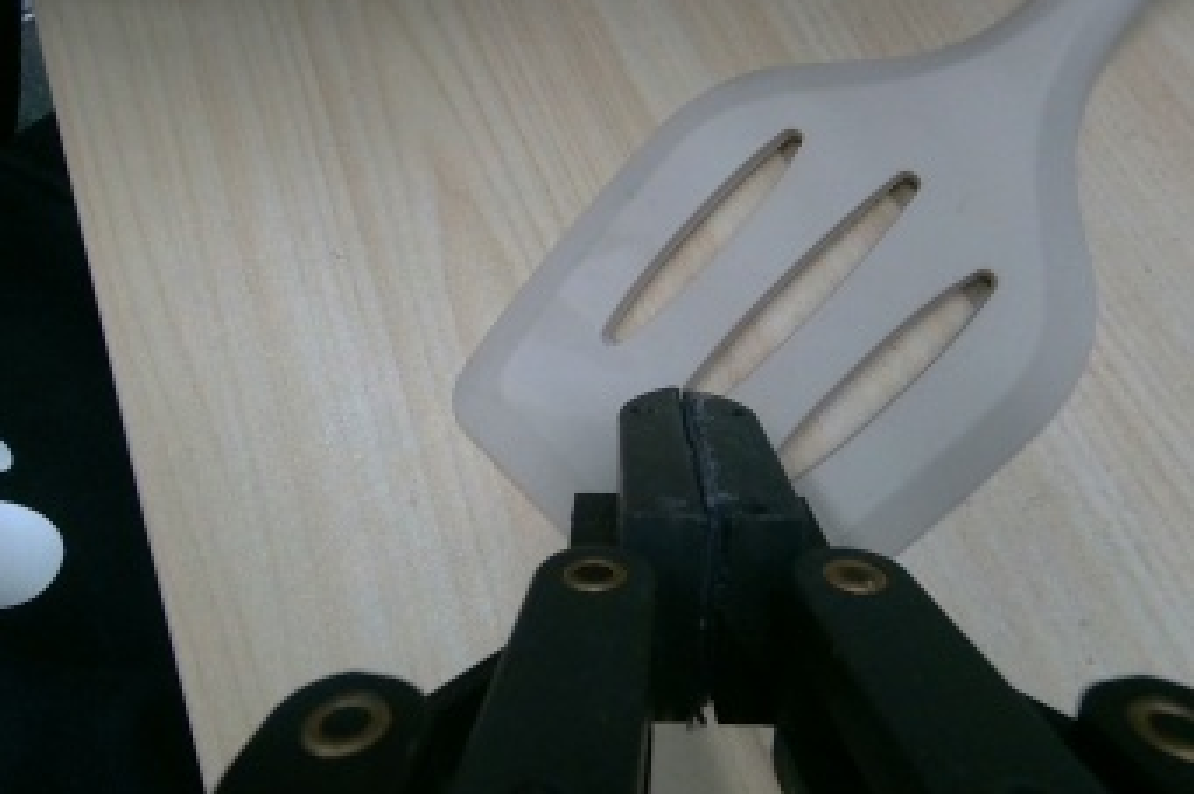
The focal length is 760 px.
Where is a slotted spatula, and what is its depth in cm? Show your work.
Pixel: (954, 120)
Endpoints: (698, 102), (1032, 436)
Size in pixels = √((1032 - 698)² + (436 - 102)²) = 472 px
Real size ≈ 7.9 cm
Depth = focal length × real size / size in pixels = 760 × 7.9 / 472 = 12.7 cm
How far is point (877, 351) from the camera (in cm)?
11.9
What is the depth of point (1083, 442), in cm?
11.1
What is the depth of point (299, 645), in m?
0.116
